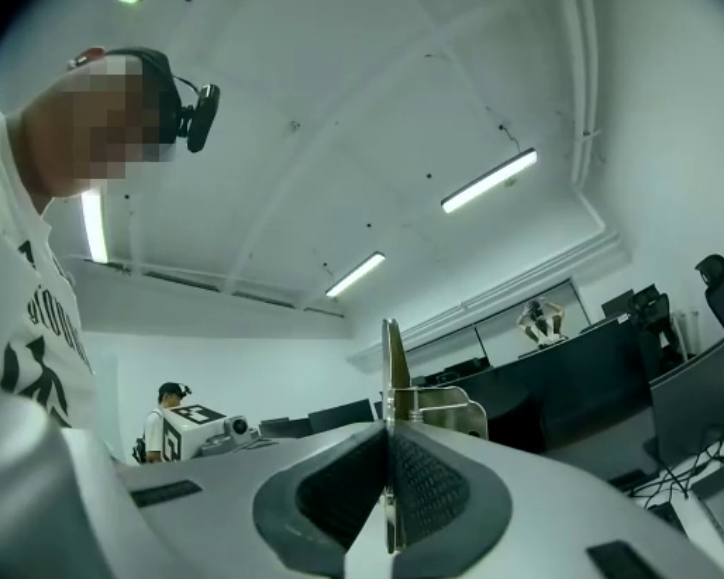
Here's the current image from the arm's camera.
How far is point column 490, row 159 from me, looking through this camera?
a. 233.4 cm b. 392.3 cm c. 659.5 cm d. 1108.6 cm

a. 233.4 cm

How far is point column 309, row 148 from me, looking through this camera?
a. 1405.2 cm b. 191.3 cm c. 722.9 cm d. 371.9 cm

b. 191.3 cm

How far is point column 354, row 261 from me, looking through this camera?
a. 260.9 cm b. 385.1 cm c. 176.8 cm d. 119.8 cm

b. 385.1 cm

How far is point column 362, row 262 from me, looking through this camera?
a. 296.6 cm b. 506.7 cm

a. 296.6 cm

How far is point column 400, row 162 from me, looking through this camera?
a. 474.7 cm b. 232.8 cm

b. 232.8 cm

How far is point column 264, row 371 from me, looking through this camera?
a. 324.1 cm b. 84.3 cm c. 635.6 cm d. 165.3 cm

a. 324.1 cm

